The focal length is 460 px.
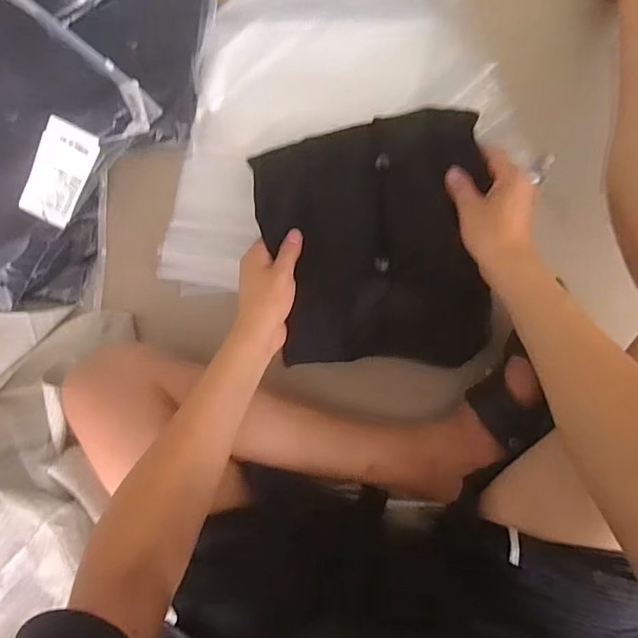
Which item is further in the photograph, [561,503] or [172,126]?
[172,126]

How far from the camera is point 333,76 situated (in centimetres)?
65.5

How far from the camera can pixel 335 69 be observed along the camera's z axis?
654 mm

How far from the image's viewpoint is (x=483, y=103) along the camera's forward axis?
24.95 inches

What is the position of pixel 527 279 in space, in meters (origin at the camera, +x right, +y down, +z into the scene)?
(0.190, -0.036, 0.457)

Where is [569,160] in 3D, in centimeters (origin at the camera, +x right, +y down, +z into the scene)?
(31.5, -20.2, 64.3)

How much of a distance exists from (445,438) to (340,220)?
0.289m

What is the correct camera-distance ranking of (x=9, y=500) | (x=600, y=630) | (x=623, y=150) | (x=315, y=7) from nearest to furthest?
(x=600, y=630), (x=623, y=150), (x=9, y=500), (x=315, y=7)

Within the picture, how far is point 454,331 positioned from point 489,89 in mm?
327

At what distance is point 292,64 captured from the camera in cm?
65.7

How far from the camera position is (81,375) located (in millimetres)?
492

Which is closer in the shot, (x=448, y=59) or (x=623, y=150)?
(x=623, y=150)

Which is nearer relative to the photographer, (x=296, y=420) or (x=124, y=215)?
(x=296, y=420)

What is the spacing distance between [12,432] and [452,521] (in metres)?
0.617

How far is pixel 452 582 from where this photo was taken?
1.658 ft

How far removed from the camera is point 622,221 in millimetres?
522

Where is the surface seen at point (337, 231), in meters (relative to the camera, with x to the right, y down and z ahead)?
(0.018, -0.102, 0.549)

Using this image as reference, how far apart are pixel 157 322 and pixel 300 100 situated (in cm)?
37.7

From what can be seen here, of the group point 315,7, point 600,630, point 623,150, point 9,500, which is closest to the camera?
point 600,630

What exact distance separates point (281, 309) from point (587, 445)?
297 mm

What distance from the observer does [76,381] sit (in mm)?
492

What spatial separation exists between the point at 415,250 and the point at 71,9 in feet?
1.894

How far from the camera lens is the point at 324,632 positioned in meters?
0.472
